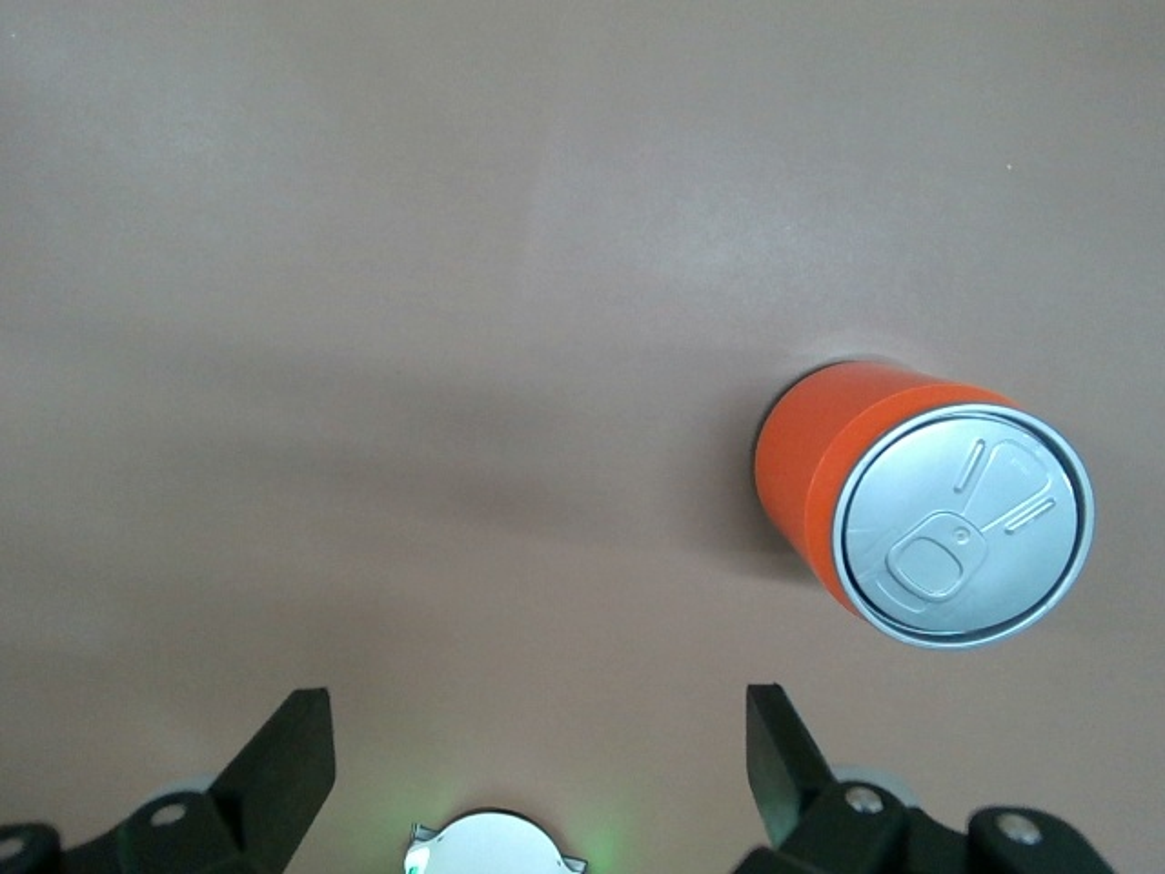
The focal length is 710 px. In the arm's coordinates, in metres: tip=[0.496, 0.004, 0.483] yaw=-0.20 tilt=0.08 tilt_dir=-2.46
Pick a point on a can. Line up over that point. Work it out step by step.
Can: at (929, 519)
Going straight down, the gripper lands at: (598, 407)
Gap right in the picture ≈ 0.219 m
Gap up in the picture ≈ -0.046 m
Picture right, in the arm's axes = (cos(yaw), sin(yaw)) = (cos(-0.20), sin(-0.20)) = (0.980, -0.199)
Picture up, in the arm's axes = (-sin(yaw), cos(yaw)) = (0.199, 0.980)
Move = gap right × picture right + gap up × picture up = 0.219 × (0.980, -0.199) + (-0.046) × (0.199, 0.980) = (0.205, -0.089) m
Goal = tip + move = (0.496, 0.004) + (0.205, -0.089) = (0.701, -0.085) m
Length of the move = √(0.205² + (-0.089)²) = 0.223 m
Lined up before moving (within 0.02 m)? 0.223 ≥ 0.02, so no
